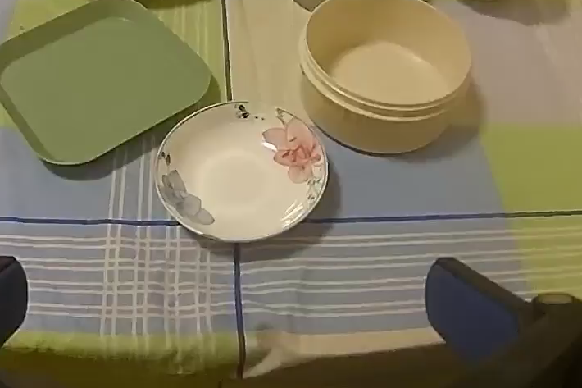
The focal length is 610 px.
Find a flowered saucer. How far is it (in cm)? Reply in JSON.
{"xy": [243, 169], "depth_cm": 37.9}
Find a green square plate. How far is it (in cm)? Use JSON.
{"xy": [95, 79], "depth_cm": 43.4}
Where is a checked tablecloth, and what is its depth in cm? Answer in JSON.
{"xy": [570, 169], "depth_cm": 38.1}
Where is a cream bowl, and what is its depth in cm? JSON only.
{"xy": [387, 70], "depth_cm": 44.1}
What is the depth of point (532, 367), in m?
0.071
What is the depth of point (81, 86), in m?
0.428
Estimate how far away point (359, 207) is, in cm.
36.4
